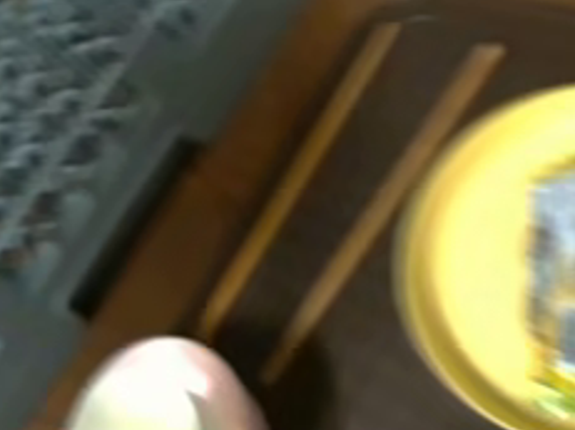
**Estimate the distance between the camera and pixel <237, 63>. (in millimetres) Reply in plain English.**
Measured from the camera, pixel <237, 63> is 564 millimeters away.

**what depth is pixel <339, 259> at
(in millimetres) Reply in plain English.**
Pixel <339, 259> appears at a camera distance of 485 millimeters.

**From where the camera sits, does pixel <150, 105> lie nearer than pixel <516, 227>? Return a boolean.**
False

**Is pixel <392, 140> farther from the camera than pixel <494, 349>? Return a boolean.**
True

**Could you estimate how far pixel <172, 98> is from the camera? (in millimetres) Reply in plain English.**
Pixel <172, 98> appears at a camera distance of 533 millimeters.

